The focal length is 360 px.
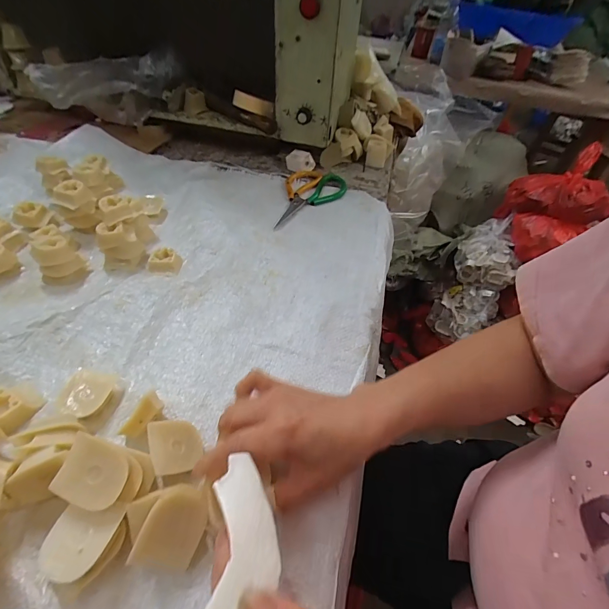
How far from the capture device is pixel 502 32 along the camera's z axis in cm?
147.5

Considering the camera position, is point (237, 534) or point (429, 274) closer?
point (237, 534)

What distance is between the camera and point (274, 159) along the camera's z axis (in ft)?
2.277

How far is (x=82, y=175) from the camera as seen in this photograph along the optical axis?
499 millimetres

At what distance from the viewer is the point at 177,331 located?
38.5 centimetres

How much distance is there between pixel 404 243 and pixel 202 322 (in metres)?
0.908

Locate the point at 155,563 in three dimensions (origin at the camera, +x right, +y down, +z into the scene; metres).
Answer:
(-0.095, 0.165, 0.229)

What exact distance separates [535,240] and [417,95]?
60.4 centimetres

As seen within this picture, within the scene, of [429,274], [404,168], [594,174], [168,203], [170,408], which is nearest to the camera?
[170,408]

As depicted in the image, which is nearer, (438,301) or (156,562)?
(156,562)

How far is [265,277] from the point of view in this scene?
17.88 inches

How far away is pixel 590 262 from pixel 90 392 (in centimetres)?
41.2

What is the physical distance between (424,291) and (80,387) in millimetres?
1198

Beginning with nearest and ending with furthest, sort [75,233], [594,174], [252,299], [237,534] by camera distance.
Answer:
[237,534] → [252,299] → [75,233] → [594,174]

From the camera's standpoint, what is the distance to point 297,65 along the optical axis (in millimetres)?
571

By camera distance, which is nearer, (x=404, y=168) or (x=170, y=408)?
(x=170, y=408)

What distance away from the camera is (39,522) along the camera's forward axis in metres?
0.255

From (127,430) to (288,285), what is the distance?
23.7 cm

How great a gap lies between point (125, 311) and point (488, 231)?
3.913 feet

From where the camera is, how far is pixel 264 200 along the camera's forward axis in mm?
581

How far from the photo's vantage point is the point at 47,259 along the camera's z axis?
39.9 centimetres

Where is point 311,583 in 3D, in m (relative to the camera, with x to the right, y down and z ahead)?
(0.005, 0.188, 0.242)

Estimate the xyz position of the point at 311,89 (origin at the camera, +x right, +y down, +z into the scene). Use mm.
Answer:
(12, -360, 598)
